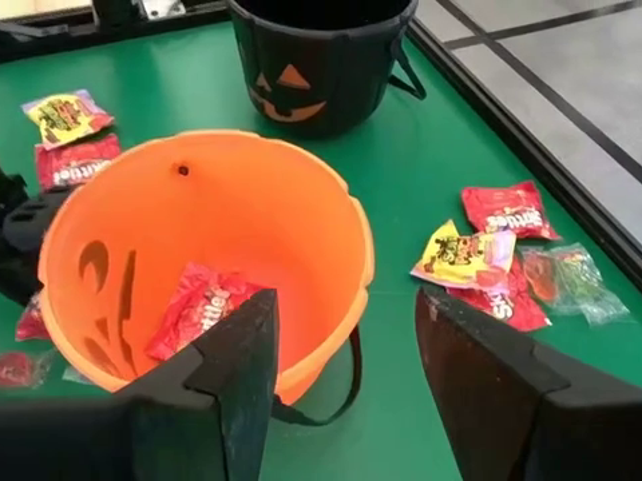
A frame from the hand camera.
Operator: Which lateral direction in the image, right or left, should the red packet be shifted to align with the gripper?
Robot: Right
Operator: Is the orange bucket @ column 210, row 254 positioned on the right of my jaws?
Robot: No
